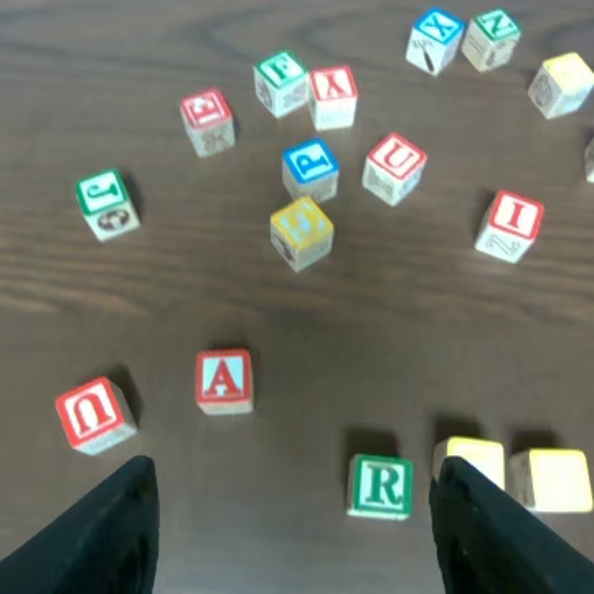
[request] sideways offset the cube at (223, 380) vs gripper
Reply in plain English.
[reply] Looks like 0.037 metres to the left.
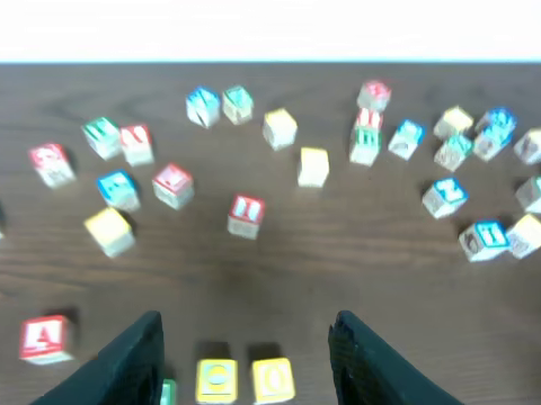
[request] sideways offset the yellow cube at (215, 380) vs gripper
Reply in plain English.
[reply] Looks like 0.022 metres to the left.
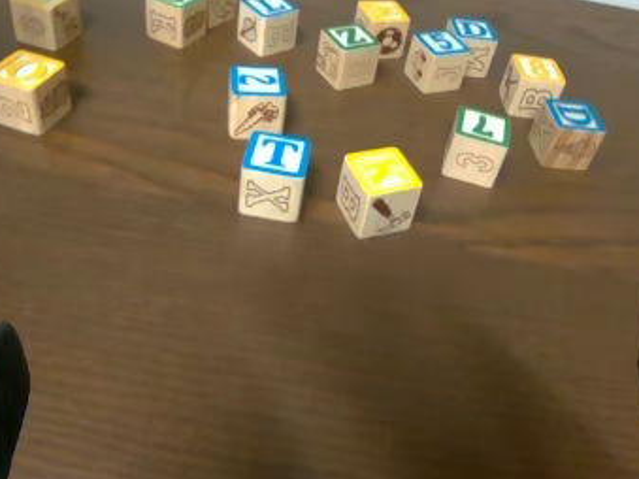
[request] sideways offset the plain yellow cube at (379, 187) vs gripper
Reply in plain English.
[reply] Looks like 0.023 metres to the right.
